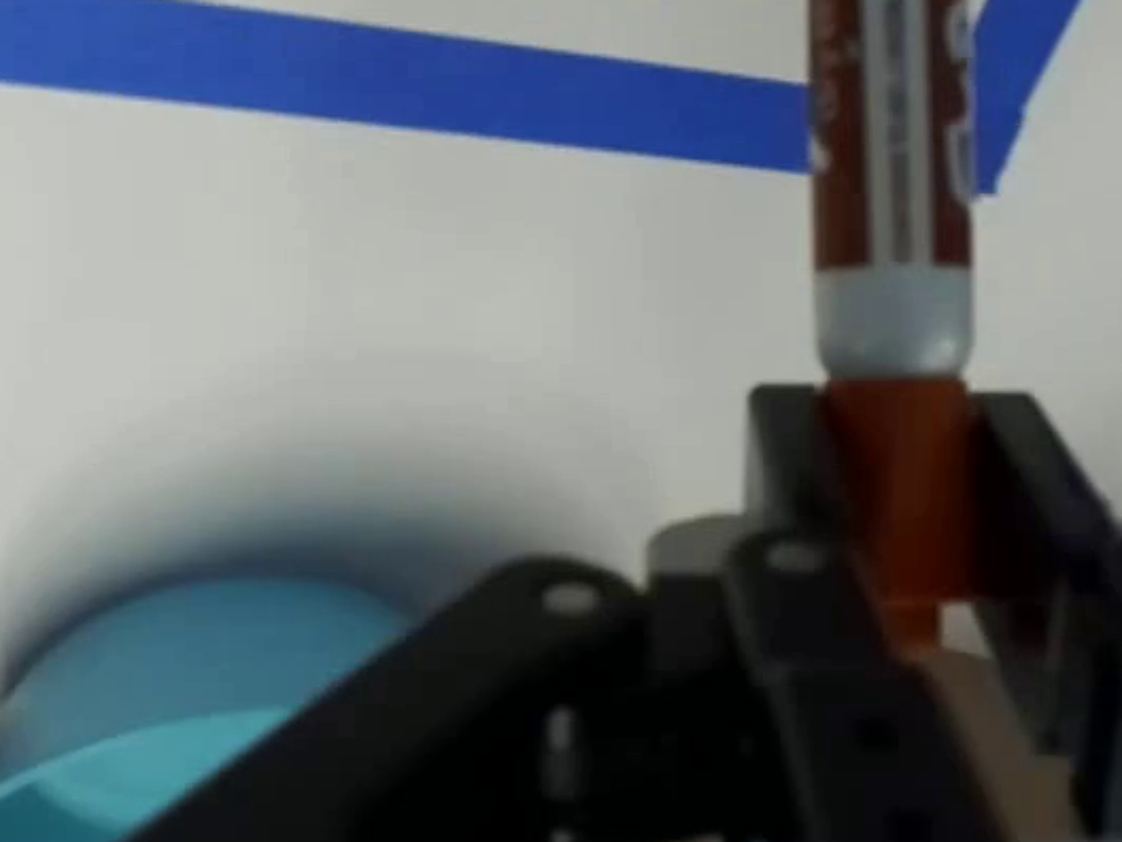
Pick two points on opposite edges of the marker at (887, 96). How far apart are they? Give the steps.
True size ~ 1.6 cm
Edges: (808, 98), (967, 96)
Apparent size = sqrt((967 - 808)**2 + (98 - 96)**2) = 159 px
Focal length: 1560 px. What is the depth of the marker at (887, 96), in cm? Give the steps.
Distance from the camera = focal length * true size / apparent size = 1560 * 1.6 / 159 = 15.7 cm
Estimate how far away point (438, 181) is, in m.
0.34
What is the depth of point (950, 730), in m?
0.10
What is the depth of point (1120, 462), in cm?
47.5
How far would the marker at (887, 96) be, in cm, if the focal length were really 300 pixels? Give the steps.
Distance from the camera = focal length * true size / apparent size = 300 * 1.6 / 159 = 3.0 cm
